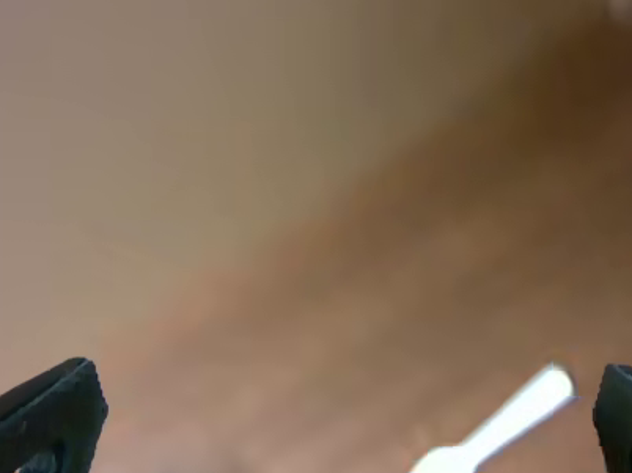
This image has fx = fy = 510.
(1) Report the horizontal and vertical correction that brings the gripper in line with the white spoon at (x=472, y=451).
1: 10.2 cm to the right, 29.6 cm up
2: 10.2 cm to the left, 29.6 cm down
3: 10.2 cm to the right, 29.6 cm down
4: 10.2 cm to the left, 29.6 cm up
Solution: 3
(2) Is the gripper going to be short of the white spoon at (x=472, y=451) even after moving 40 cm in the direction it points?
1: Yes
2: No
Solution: 2
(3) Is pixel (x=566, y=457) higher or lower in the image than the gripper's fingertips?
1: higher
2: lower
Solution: 2
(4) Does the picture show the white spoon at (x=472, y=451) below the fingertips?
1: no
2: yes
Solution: 2
